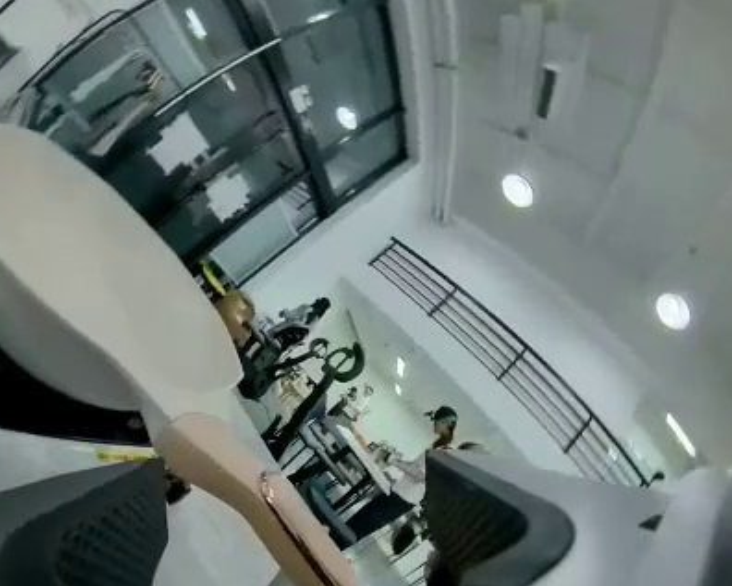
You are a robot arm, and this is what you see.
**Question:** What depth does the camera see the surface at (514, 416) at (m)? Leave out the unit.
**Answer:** 3.65

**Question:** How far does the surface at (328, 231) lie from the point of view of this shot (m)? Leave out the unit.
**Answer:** 4.06

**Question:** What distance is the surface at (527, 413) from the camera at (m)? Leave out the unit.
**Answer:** 3.66

